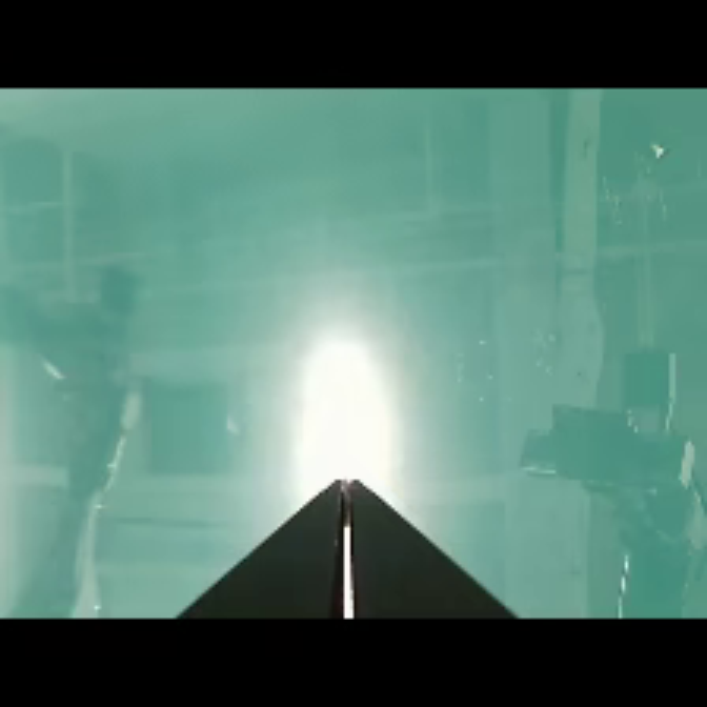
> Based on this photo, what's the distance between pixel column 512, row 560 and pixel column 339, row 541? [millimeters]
229 millimeters
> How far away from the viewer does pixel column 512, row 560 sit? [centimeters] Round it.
34 centimeters
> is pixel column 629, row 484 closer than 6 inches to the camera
No
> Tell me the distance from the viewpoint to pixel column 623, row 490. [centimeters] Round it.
32 centimeters
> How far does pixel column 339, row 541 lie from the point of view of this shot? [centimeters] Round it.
13 centimeters
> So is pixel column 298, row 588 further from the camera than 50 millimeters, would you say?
Yes
